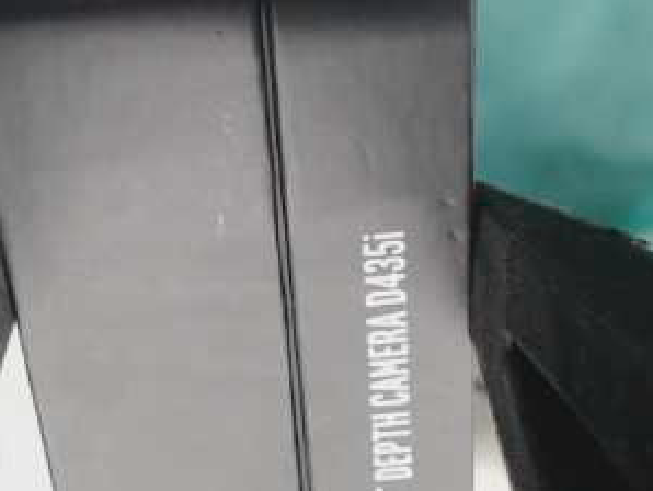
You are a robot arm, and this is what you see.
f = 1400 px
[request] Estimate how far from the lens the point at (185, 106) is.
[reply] around 0.139 m
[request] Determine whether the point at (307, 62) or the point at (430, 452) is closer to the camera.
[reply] the point at (307, 62)
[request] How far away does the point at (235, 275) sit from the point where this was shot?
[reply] around 0.152 m
